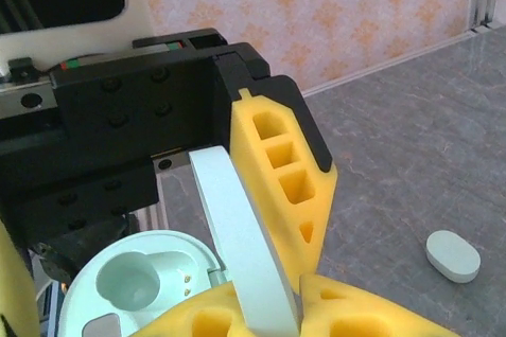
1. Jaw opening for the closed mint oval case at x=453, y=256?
Approx. 6.1 cm
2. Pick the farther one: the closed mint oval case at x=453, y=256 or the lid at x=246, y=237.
The closed mint oval case
